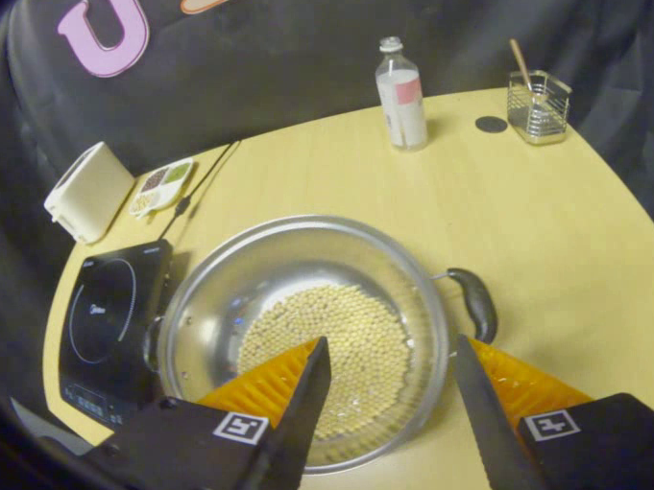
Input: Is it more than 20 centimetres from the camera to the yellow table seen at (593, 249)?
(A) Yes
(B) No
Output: A
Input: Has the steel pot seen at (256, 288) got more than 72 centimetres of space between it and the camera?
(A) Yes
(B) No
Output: B
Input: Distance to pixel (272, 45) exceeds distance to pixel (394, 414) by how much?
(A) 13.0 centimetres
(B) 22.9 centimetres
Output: B
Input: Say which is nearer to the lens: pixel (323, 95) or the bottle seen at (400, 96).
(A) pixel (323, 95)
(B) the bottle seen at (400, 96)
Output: B
